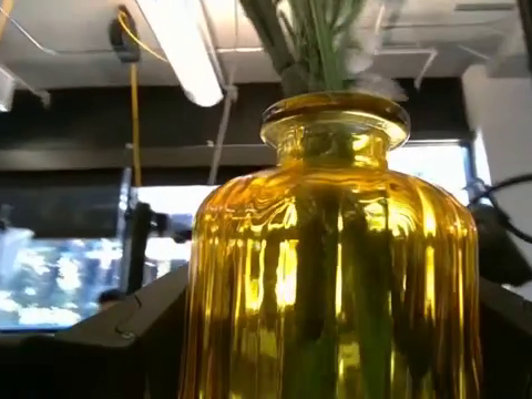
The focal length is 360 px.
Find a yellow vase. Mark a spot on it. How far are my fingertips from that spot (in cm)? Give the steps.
Where the fingertips would meet: pixel (321, 267), depth ≈ 11.0 cm
Yellow vase: pixel (333, 314), depth ≈ 6.2 cm
Forward = object depth - fingertip depth = 6.2 - 11.0 = -4.8 cm
Right of the fingertips ≈ -0.2 cm
Down from the fingertips ≈ 0.0 cm
Distance = √(forward² + right² + down²) = √((-4.8)² + (-0.2)² + 0.0²) = 4.8 cm
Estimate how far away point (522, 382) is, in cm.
6.3
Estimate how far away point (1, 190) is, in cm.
287.8
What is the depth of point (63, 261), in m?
2.775
